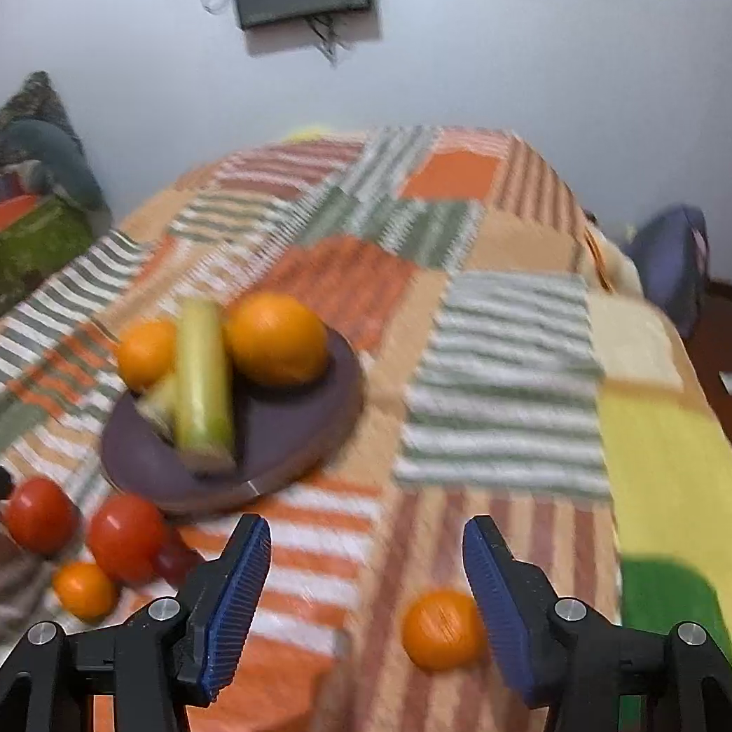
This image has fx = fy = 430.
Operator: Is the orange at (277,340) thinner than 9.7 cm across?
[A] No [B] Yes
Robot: B
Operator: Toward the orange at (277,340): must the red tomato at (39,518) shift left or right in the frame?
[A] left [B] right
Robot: B
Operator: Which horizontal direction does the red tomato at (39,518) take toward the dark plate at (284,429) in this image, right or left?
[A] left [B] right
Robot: B
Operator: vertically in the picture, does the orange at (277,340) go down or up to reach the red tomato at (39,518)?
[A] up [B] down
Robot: B
